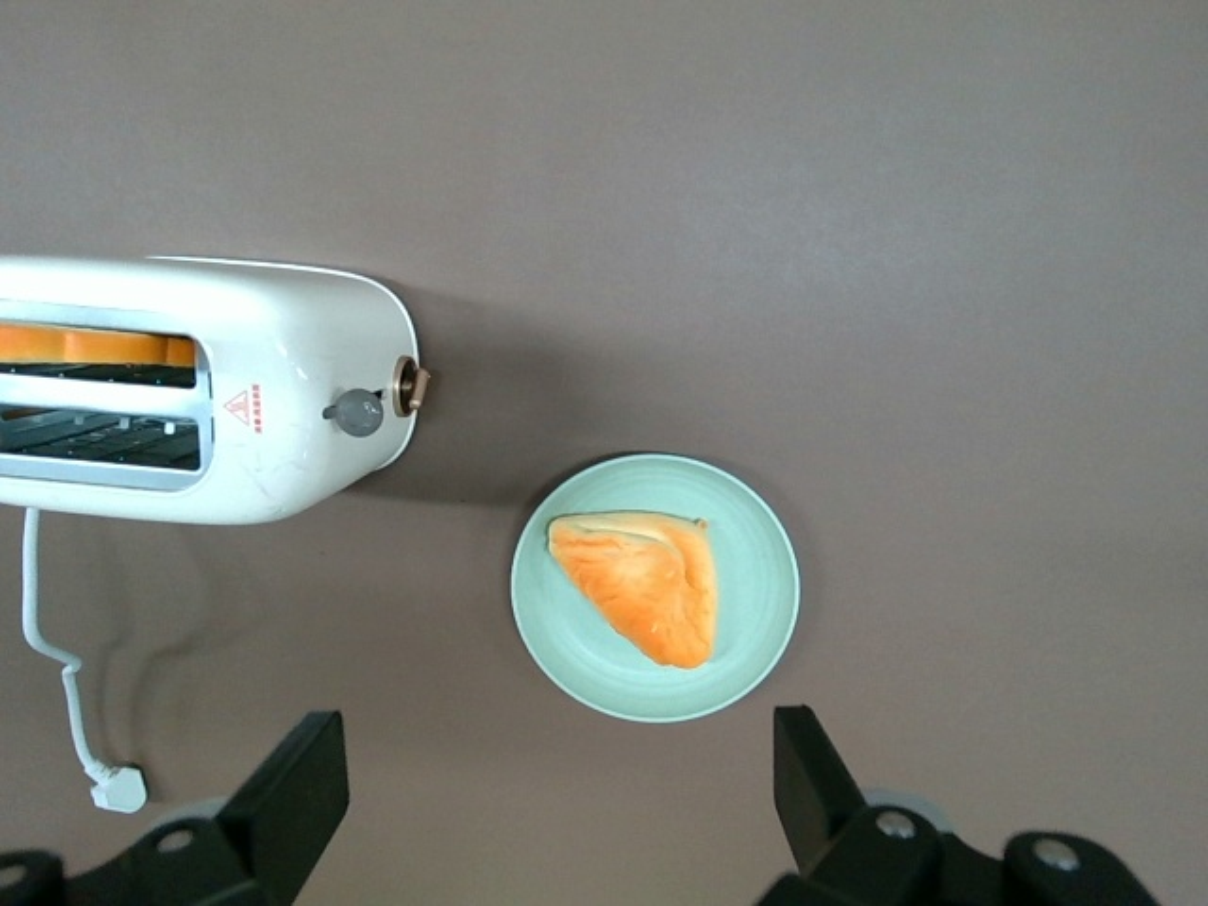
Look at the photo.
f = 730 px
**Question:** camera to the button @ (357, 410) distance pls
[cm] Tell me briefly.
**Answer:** Estimated at 36.2 centimetres.

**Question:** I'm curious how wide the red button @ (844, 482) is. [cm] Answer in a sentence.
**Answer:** This image doesn't seem to have a red button in it.

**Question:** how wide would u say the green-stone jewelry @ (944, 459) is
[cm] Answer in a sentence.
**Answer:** I don't see any green-stone jewelry in this image.

